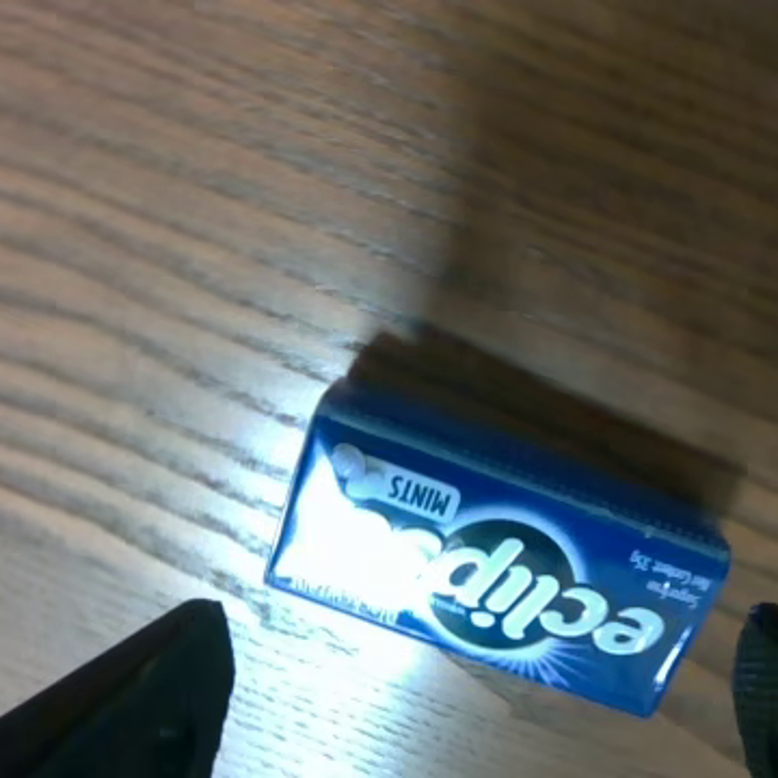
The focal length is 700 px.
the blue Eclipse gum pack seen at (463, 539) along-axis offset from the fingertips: 3 cm
